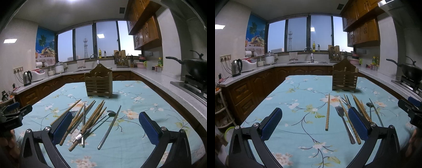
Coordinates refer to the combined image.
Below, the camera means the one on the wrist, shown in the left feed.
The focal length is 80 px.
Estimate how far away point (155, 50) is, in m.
1.147
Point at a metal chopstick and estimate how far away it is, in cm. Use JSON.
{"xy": [110, 128], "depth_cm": 21.1}
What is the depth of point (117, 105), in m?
0.327
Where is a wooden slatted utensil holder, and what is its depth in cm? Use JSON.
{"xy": [99, 84], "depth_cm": 40.3}
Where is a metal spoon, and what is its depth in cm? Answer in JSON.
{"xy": [111, 112], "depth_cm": 27.2}
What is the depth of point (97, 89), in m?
0.416
